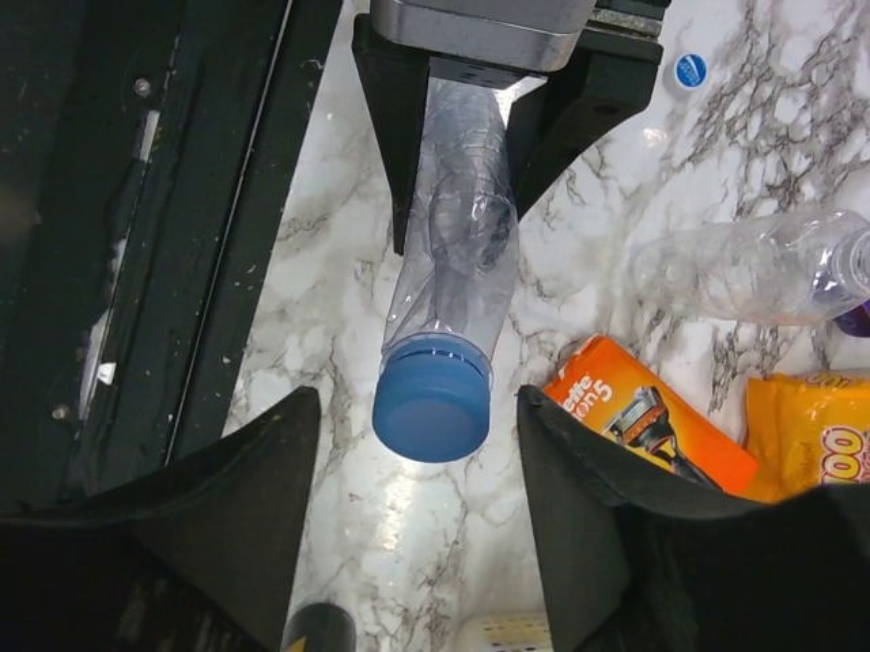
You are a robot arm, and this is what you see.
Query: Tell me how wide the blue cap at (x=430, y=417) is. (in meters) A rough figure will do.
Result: Roughly 0.03 meters.
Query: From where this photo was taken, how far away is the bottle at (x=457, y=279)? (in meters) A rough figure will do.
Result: The depth is 0.18 meters.
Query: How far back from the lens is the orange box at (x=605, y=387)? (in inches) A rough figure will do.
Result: That's 16 inches.
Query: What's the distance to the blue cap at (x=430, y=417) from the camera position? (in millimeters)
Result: Depth: 139 millimeters.
